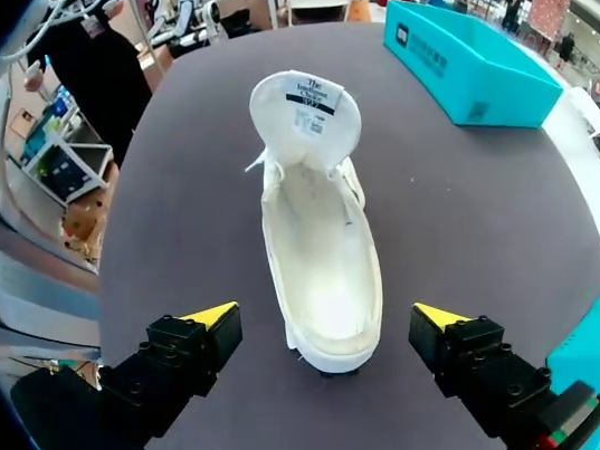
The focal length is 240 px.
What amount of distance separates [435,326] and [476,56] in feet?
1.206

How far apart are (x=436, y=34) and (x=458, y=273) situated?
15.83 inches

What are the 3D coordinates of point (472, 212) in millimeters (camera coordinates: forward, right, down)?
(250, 226, -16)

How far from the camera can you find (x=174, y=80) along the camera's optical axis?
502mm

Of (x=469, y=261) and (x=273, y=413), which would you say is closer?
(x=273, y=413)

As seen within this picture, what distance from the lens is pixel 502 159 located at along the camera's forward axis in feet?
0.911

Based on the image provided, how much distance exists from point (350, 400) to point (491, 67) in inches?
18.37

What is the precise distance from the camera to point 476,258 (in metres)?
0.226

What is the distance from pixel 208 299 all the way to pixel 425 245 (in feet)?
0.853

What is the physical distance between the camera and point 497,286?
0.206 metres

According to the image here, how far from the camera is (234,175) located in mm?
318

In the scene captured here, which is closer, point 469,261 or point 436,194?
point 469,261

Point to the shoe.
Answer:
[321, 238]

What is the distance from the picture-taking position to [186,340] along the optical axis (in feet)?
0.225

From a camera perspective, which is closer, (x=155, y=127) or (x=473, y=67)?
(x=473, y=67)

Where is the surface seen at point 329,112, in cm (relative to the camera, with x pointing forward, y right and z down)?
(14.4, 1.8, -7.6)

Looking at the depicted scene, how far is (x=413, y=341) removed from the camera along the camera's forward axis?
94mm

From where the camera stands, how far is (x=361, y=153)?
308 millimetres
